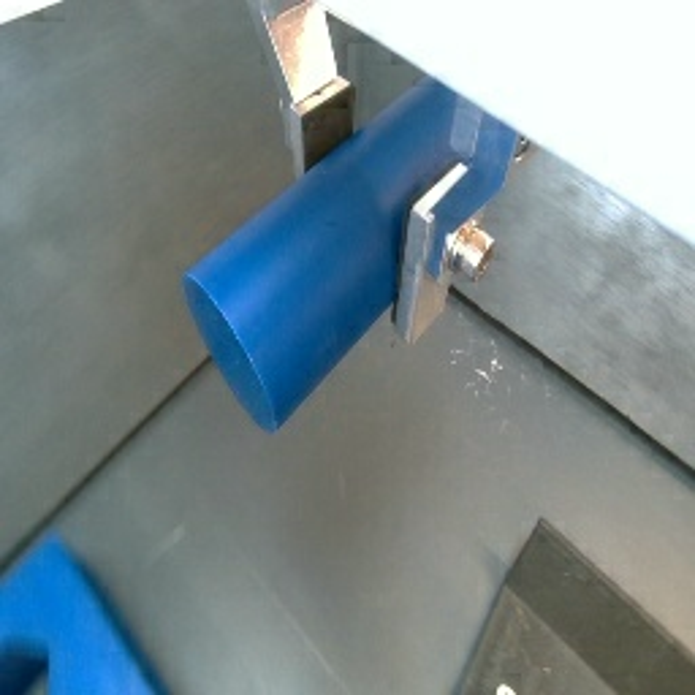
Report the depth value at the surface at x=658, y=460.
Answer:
Roughly 32.4 cm from the viewpoint.
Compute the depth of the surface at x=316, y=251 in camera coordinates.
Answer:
Approximately 11.8 cm.
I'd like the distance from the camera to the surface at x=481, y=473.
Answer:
It's about 31.5 cm away.
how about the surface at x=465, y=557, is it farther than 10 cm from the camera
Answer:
Yes.
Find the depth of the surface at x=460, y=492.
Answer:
30.7 cm, roughly.
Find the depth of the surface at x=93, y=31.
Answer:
29.0 cm or so.
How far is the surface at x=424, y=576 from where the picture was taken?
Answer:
About 27.9 cm.
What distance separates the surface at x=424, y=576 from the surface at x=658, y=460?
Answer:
Just about 20.1 cm.
